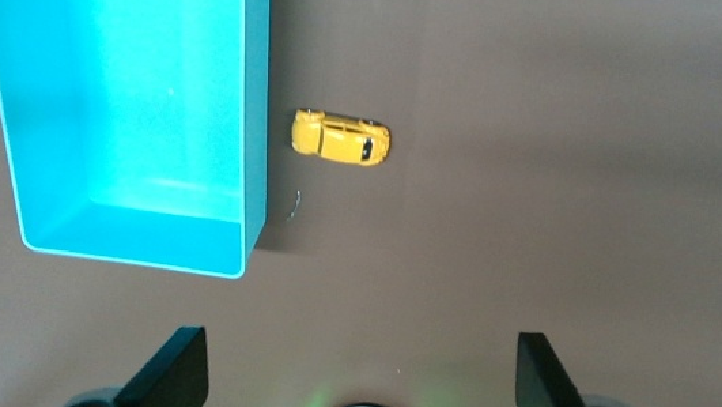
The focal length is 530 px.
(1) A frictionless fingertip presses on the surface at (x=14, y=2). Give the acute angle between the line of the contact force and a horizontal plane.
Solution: ~1°
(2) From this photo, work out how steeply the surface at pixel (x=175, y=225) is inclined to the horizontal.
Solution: ~87°
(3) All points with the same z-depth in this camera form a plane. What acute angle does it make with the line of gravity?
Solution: ~64°
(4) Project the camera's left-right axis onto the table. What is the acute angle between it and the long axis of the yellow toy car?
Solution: ~9°
